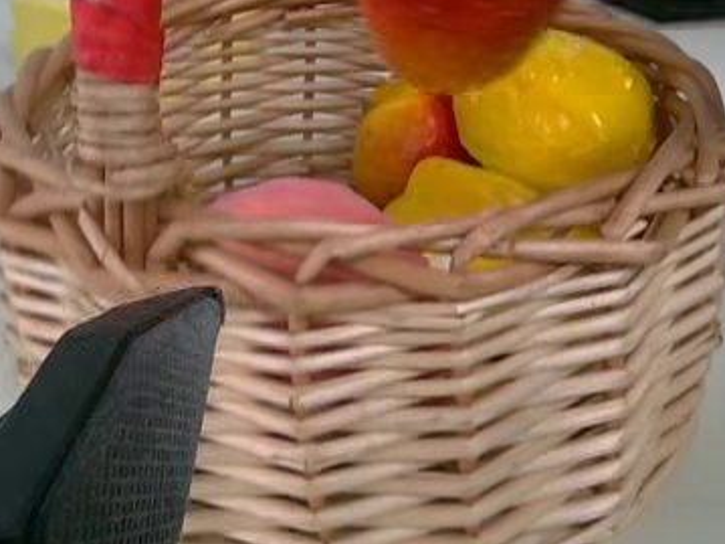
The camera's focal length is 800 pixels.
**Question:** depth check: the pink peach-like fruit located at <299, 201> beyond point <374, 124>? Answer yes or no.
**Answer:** No

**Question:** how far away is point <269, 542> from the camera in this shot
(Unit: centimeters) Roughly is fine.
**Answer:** 18 centimeters

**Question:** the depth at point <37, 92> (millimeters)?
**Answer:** 196 millimeters

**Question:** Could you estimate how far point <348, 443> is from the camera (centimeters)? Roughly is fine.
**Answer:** 16 centimeters

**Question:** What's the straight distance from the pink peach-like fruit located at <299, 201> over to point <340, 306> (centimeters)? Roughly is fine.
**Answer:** 5 centimeters

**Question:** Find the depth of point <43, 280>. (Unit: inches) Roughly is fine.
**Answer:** 7 inches

